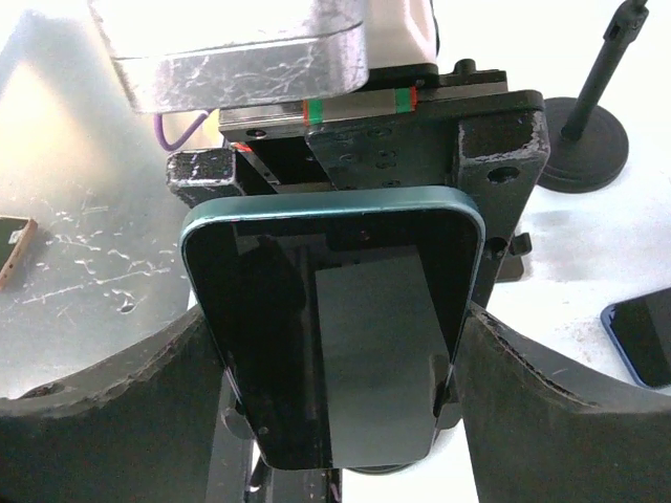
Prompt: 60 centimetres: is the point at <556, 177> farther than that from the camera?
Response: No.

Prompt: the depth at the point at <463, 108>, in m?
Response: From where the picture was taken, the point at <463, 108> is about 0.110 metres away.

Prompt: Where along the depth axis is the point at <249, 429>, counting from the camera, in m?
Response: Measured from the camera, the point at <249, 429> is 0.156 metres away.

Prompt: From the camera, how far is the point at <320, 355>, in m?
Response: Measured from the camera, the point at <320, 355> is 0.133 metres away.

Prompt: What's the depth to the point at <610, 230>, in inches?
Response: The distance from the camera to the point at <610, 230> is 15.8 inches.

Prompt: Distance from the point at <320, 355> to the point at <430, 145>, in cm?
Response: A straight line from the point at <430, 145> to the point at <320, 355> would be 6.8 centimetres long.

